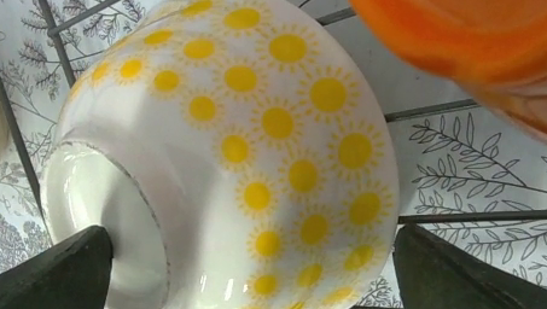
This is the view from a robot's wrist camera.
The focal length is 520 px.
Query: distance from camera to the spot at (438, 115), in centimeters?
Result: 15.9 cm.
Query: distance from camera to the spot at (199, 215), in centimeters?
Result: 11.9 cm.
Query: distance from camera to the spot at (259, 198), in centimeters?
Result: 12.0 cm.
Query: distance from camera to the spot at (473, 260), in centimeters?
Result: 11.1 cm.
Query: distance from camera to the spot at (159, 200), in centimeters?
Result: 11.8 cm.
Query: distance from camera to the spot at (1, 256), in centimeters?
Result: 36.8 cm.
